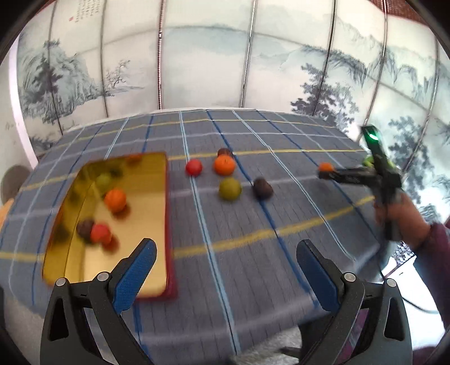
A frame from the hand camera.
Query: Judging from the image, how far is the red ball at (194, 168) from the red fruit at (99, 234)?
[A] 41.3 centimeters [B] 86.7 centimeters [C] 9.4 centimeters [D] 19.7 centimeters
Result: D
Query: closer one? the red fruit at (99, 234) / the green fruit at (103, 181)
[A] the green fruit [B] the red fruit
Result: B
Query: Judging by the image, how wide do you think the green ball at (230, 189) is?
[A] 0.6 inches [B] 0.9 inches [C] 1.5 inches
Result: C
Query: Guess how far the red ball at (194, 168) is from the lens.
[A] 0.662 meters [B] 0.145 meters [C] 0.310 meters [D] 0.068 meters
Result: C
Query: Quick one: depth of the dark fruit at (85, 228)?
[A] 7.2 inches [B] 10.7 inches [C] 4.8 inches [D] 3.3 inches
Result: A
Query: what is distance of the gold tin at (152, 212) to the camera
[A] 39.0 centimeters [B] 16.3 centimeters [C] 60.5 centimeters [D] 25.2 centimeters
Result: D
